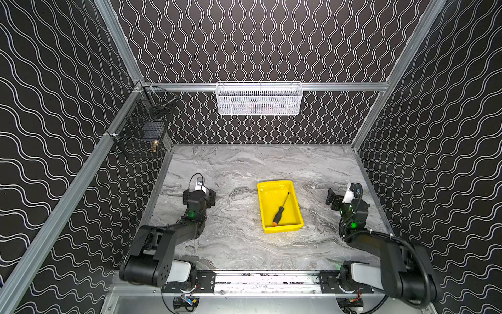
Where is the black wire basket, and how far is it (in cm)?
(141, 131), 95.8 cm
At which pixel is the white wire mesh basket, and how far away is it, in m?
(262, 98), 0.614 m
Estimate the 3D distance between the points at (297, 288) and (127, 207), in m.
0.790
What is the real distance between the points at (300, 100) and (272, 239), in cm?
64.0
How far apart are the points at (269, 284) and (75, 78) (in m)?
0.967
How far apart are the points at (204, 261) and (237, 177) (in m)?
0.444
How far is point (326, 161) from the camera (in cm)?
116.4
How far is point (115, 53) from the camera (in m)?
0.794
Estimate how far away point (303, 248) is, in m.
0.847
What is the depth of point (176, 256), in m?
0.824
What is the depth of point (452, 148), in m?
1.099
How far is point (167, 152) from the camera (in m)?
1.263
